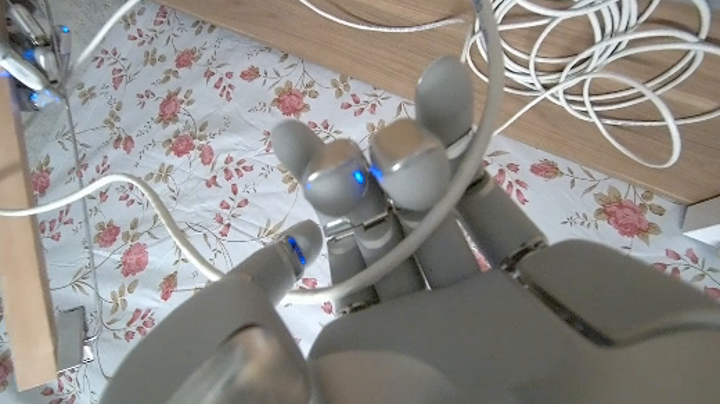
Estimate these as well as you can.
Input: Along the viewing direction, how far away is the spot at (96, 168), in cm? Reply in plain English.
Output: Looks like 65.3 cm.
Input: I'd like the distance from the camera to the spot at (61, 75). Answer in cm. Reply in plain English.
Output: 28.2 cm.
Input: Depth reading at the spot at (209, 197), in cm? Reply in plain English.
Output: Around 58.8 cm.
Input: Along the viewing direction, how far away is the spot at (65, 284), in cm? Reply in plain English.
Output: 57.6 cm, roughly.
